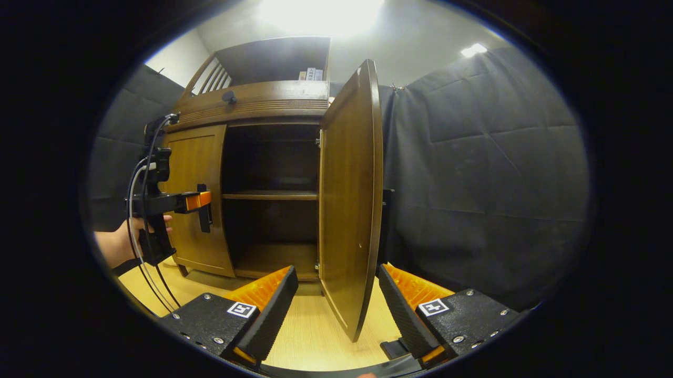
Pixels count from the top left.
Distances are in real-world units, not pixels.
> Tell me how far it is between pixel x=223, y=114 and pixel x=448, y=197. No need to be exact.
Looks like 97 cm.
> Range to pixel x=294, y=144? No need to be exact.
Roughly 72 cm.
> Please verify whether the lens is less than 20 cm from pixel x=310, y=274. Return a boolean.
False
